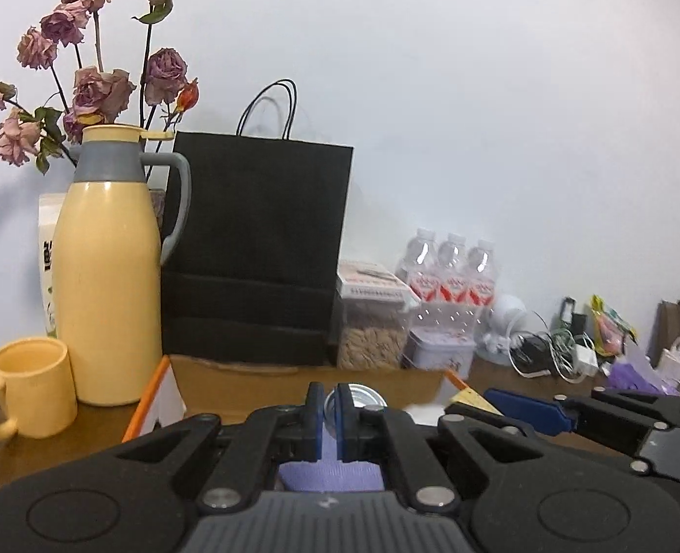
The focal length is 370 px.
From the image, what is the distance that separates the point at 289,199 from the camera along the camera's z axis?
0.487 meters

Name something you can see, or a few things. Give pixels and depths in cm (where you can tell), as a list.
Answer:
- black paper bag (258, 248): 49.4 cm
- yellow mug (28, 387): 24.0 cm
- round silvery disc (357, 399)
- tall yellow thermos (111, 277): 32.6 cm

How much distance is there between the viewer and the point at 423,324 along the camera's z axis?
2.052 ft

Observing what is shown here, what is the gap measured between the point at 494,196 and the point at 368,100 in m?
0.300

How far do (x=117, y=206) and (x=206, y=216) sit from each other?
0.520 ft

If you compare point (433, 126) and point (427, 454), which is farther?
point (433, 126)

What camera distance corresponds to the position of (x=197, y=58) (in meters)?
0.510

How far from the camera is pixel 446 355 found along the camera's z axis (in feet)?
1.812

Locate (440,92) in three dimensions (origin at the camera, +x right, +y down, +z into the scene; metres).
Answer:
(0.185, -0.342, 0.597)

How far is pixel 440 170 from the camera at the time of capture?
63.0 centimetres

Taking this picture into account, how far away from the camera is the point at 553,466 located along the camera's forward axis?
6.0cm

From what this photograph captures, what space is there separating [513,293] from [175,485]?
2.520 ft

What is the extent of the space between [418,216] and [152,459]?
2.029 feet

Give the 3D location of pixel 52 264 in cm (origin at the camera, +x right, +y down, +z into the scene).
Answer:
(-31.7, -2.0, 31.2)

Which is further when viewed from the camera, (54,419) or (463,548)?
(54,419)

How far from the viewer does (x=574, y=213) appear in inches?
27.66

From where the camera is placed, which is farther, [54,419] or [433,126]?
[433,126]

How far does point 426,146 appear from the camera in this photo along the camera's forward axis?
24.20 inches
